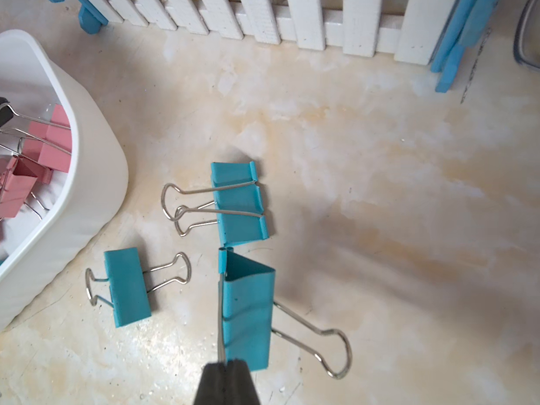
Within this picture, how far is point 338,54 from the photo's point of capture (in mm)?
209

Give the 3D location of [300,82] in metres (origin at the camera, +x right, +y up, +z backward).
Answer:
(0.019, 0.076, -0.212)

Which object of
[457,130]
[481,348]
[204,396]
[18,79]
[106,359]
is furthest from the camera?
[18,79]

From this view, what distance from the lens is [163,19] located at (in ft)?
0.767

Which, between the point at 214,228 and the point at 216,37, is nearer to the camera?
the point at 214,228

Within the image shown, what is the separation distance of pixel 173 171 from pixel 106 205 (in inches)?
2.20

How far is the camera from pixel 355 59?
8.11 inches

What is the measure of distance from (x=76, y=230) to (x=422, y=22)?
235mm

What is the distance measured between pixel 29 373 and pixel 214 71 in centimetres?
29.2

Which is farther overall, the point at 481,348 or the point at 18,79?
the point at 18,79

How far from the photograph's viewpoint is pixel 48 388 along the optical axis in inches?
8.49

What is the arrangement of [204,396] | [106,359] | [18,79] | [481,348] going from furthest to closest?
[18,79]
[106,359]
[481,348]
[204,396]

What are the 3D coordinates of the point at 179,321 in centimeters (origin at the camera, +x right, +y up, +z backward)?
(-6.6, -8.1, -20.1)

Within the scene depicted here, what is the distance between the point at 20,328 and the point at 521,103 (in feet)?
1.306

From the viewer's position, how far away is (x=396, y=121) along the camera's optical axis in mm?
194

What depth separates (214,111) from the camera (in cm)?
22.4

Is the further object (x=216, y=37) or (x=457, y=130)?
(x=216, y=37)

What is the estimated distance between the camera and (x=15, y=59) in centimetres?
21.7

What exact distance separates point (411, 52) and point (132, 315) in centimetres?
23.2

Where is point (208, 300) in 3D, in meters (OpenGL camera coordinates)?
(-0.044, -0.065, -0.200)

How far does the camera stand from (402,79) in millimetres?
197

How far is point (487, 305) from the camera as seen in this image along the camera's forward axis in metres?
0.168

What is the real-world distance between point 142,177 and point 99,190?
45mm
